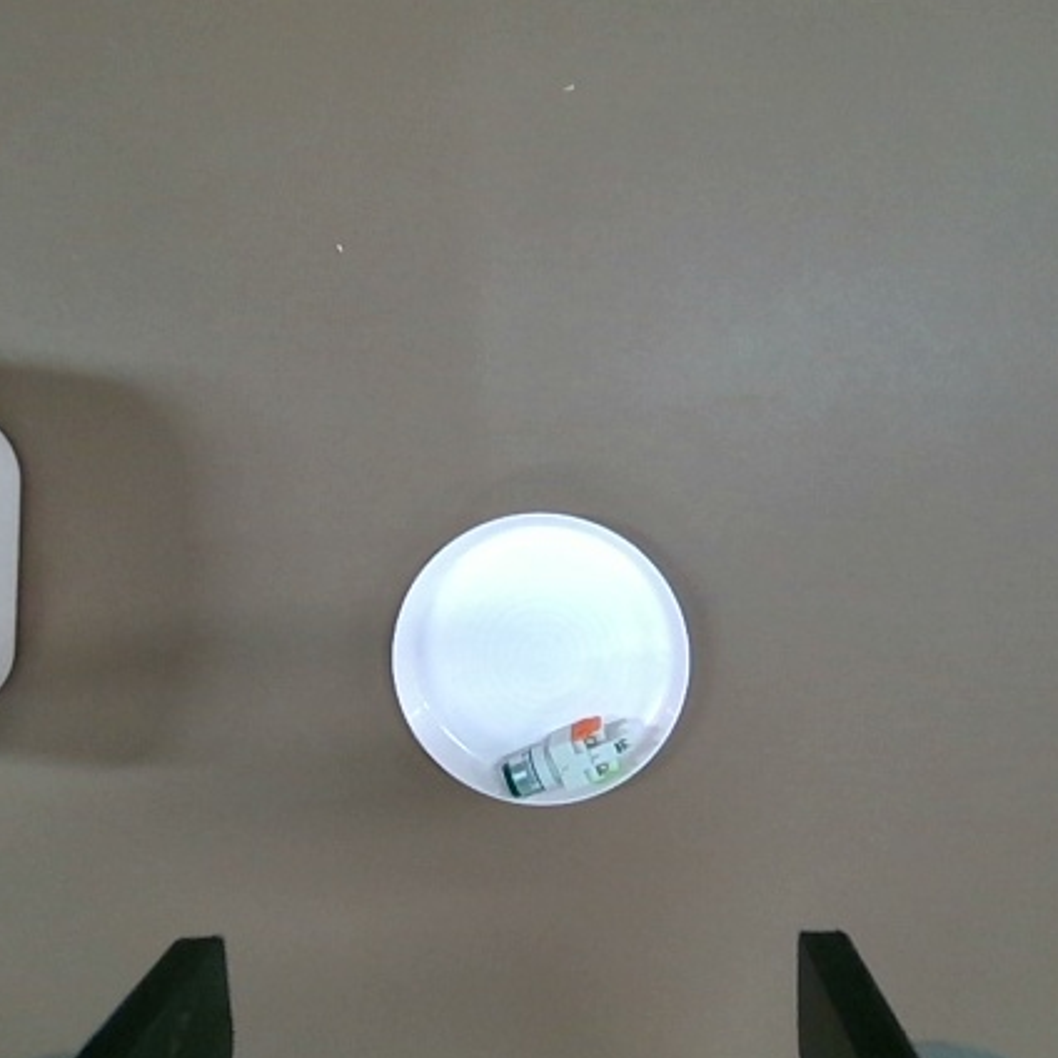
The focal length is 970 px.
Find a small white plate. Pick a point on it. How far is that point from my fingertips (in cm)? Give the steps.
Where the fingertips would meet: at (514, 949), depth: about 16.4 cm
Small white plate: at (540, 625), depth: about 60.3 cm
Ahead = object depth - fingertip depth = 60.3 - 16.4 = 43.9 cm
Right of the fingertips: about -1.3 cm
Down from the fingertips: about -4.3 cm
Total distance = sqrt(ahead^2 + right^2 + down^2) = sqrt(43.9^2 + (-1.3)^2 + (-4.3)^2) = 44.1 cm
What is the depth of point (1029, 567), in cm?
59.8
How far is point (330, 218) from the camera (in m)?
0.585
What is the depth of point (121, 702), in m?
0.629
